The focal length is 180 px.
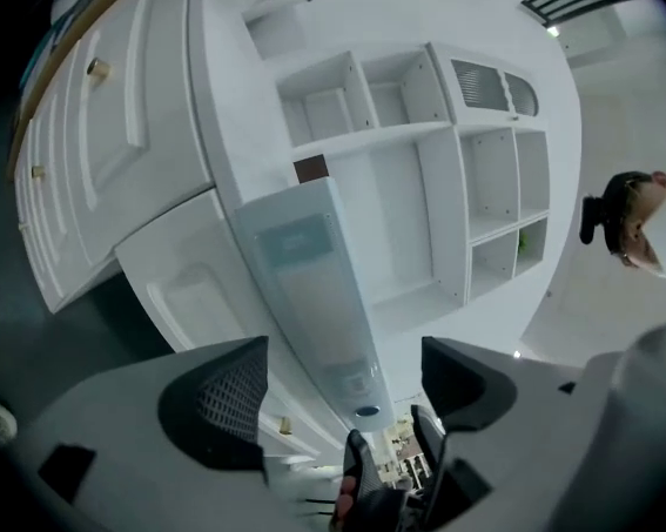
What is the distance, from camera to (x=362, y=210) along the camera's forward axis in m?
0.70

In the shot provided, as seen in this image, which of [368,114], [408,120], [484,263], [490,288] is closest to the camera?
[368,114]

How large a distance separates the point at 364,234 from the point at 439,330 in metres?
0.81

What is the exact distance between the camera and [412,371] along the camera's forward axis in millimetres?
1139

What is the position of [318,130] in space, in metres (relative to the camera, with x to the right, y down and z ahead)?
(-0.061, -0.508, 0.565)

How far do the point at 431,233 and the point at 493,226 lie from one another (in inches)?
10.79

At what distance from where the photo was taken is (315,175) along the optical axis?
1.681ft

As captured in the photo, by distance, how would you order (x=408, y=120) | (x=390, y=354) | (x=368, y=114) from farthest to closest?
(x=390, y=354) → (x=408, y=120) → (x=368, y=114)

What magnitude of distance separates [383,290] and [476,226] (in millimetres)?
519

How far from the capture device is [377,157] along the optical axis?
62.1cm

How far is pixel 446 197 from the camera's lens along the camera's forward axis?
0.55 meters

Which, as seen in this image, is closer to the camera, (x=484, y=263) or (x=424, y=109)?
(x=424, y=109)

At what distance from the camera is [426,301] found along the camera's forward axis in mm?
750

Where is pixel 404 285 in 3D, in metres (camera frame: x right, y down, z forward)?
(0.363, 0.105, 0.856)

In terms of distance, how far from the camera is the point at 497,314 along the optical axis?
40.76 inches

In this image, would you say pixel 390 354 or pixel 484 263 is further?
pixel 390 354

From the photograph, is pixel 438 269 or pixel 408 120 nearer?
pixel 408 120

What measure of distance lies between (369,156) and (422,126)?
0.860 feet

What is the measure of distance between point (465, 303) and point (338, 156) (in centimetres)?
78.6

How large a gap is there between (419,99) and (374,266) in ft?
2.30

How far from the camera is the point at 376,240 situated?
75.6cm

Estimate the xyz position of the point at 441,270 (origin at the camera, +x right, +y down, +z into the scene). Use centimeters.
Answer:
(50.8, 2.7, 75.0)

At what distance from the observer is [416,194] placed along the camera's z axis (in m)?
0.68
